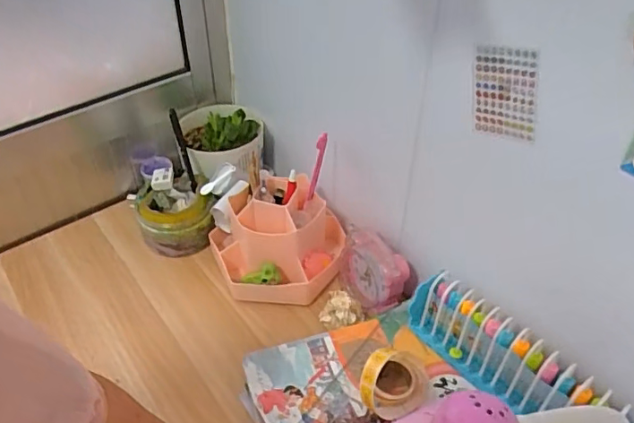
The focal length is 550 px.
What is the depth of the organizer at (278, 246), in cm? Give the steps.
Endpoints: (209, 239), (346, 239)
Real span ≈ 18.8 cm
Span in pixels = 346 − 209 = 137 px
Distance from the camera = focal length × real span / span in pixels = 550 × 18.8 / 137 = 75.5 cm
